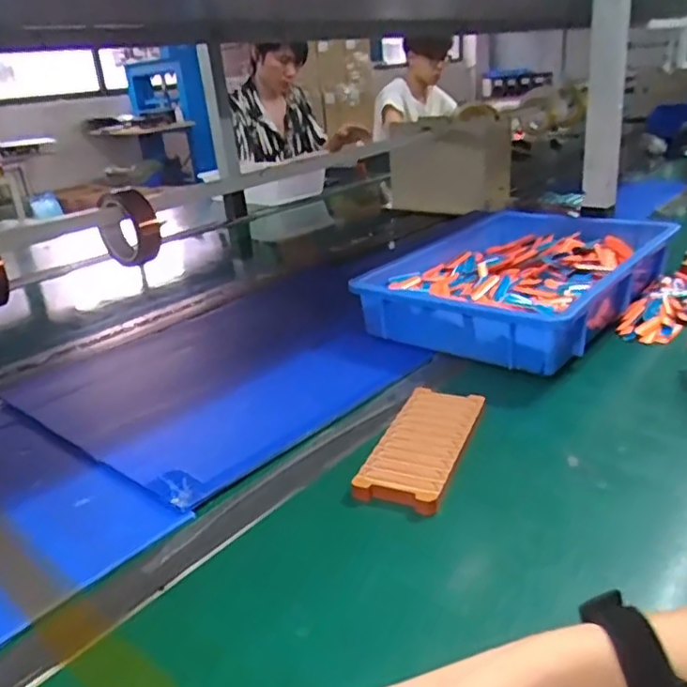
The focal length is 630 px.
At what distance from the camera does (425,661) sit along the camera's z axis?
39.4 centimetres

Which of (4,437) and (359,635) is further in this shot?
(4,437)

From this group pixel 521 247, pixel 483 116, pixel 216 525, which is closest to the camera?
pixel 216 525

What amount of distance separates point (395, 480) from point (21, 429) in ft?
1.387

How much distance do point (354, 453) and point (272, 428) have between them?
0.352 feet

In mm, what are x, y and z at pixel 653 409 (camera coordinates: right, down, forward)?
(311, 66, 632)

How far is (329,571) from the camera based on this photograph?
45.7cm

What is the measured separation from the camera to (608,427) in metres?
0.604

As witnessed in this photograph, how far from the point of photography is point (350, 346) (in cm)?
80.5

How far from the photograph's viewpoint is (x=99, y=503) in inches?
21.51

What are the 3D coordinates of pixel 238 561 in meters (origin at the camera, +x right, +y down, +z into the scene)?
(-0.077, 0.160, 0.461)

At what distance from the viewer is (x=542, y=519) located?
497 mm

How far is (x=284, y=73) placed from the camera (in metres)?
2.319

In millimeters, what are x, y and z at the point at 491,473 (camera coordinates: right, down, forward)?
(130, 114, 553)

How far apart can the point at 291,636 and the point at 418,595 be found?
0.092 metres

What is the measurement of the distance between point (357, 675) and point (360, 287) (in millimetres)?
508

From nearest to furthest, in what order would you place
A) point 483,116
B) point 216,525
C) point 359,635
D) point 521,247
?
1. point 359,635
2. point 216,525
3. point 521,247
4. point 483,116

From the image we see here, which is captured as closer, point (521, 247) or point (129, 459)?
point (129, 459)

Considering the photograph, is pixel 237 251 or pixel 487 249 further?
pixel 237 251

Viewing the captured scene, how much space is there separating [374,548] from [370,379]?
0.932ft

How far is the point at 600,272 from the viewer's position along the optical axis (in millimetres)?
911

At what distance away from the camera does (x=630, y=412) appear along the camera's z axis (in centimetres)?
62.4

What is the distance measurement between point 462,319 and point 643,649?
490mm
